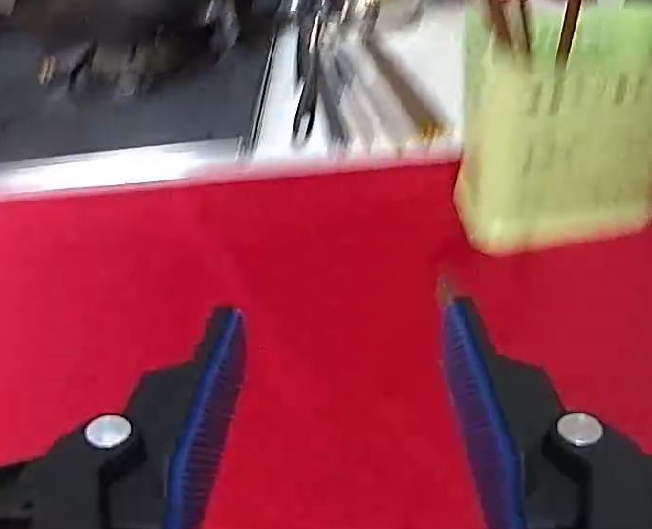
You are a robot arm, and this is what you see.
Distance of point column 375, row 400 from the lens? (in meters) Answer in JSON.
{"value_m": 0.306}
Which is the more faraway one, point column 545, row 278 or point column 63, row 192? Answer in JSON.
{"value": "point column 63, row 192"}
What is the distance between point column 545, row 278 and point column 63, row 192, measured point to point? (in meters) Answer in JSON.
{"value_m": 0.390}
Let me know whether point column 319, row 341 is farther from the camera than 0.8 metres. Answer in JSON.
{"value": false}
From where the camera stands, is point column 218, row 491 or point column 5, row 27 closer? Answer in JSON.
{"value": "point column 218, row 491"}
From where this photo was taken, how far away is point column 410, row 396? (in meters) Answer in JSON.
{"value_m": 0.306}
